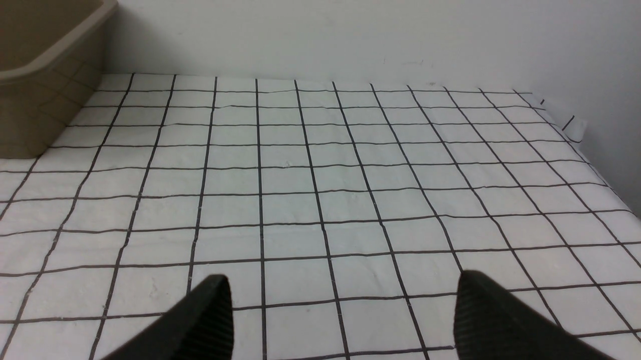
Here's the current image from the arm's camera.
### Estimate the camera's range to point (181,207).
36.6 cm

### What's the distance from my viewpoint to point (255,292)?
30.4 cm

### Give an estimate of the distance between point (14,156) and point (181,207).
16.5 cm

